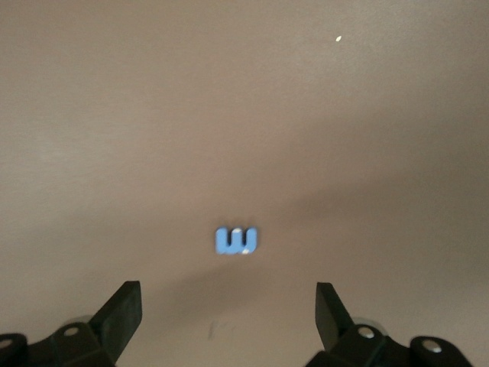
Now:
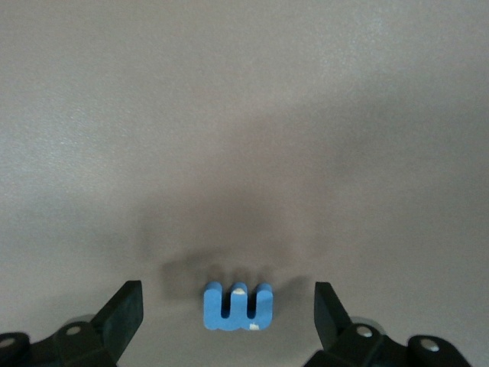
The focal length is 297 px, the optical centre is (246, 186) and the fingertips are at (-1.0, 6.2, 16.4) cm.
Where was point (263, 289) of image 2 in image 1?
[250, 228]
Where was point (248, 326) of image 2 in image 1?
[242, 251]
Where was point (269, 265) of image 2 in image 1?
[254, 216]
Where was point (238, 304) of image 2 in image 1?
[236, 239]
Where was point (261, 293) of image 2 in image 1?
[249, 230]
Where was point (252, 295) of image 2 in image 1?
[244, 233]
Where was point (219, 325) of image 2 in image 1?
[225, 250]
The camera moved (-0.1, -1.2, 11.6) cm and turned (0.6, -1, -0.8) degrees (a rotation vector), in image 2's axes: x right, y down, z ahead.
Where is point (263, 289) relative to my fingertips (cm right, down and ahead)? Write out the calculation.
In image 1: (250, 228)
Lens distortion: small
Without the rotation = (250, 228) rotated by (-0.6, 1, 0.8) degrees = (255, 231)
Parallax in y = 231 - 289 = -58 px
Pixels from centre = 231 - 186 = 45 px
Depth = (focal length · move down - pixels from centre · move ahead) / parallax = (297 · (-1.2) - 45 · 11.6) / (-58) = (-356.4 - 522) / (-58) = -878.4 / (-58) = 15.1 cm
Right of the camera = (x - centre x) · depth / focal length = (263 - 246) · 15.1 / 297 = 0.9 cm
Down from the camera = (y - centre y) · depth / focal length = (289 - 186) · 15.1 / 297 = 5.2 cm
Offset = (right, down, depth) - fingertips = (0.9, 5.2, 15.1) - (-1.0, 6.2, 16.4) = (1.9, -1.0, -1.3) cm
If I closed now, would that point be between the fingertips? maybe
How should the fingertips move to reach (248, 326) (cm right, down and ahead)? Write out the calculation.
In image 1: (242, 251)
Lens distortion: small
Without the rotation = (242, 251) rotated by (-0.6, 1, 0.8) degrees = (246, 254)
Parallax in y = 254 - 326 = -72 px
Pixels from centre = 254 - 186 = 68 px
Depth = (focal length · move down - pixels from centre · move ahead) / parallax = (297 · (-1.2) - 68 · 11.6) / (-72) = (-356.4 - 788.8) / (-72) = -1145.2 / (-72) = 15.9 cm
Right of the camera = (x - centre x) · depth / focal length = (248 - 246) · 15.9 / 297 = 0.1 cm
Down from the camera = (y - centre y) · depth / focal length = (326 - 186) · 15.9 / 297 = 7.5 cm
Offset = (right, down, depth) - fingertips = (0.1, 7.5, 15.9) - (-1.0, 6.2, 16.4) = (1.1, 1.3, -0.5) cm
If I closed now, would that point be between the fingertips? maybe
